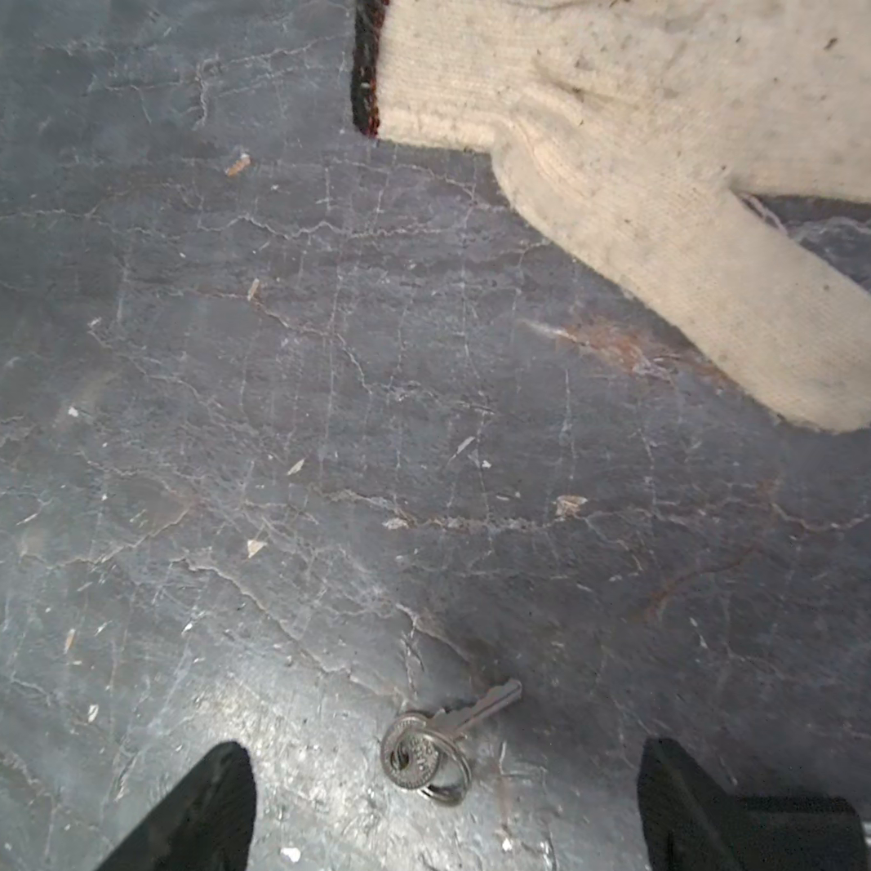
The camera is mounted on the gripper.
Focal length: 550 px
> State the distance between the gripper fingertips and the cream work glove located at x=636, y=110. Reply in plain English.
The distance separating the cream work glove located at x=636, y=110 from the fingertips is 153 mm.
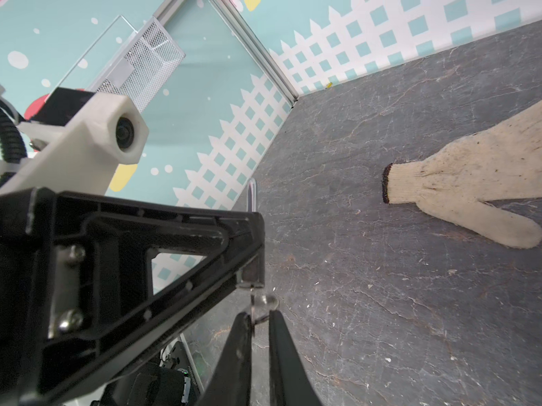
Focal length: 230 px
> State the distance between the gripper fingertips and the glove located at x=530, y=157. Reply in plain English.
The distance separating the glove located at x=530, y=157 from the fingertips is 342 mm.
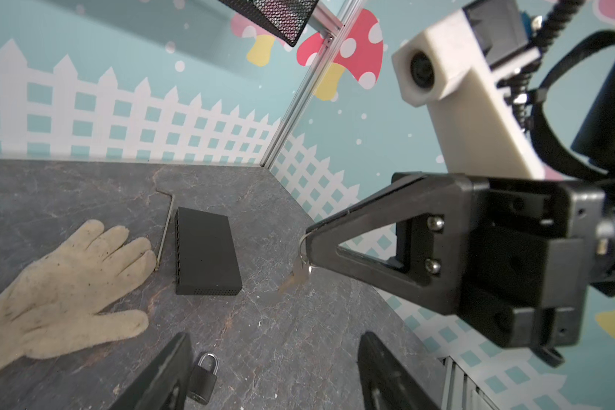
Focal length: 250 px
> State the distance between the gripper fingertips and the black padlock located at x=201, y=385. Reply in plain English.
The distance separating the black padlock located at x=201, y=385 from the fingertips is 263 mm.
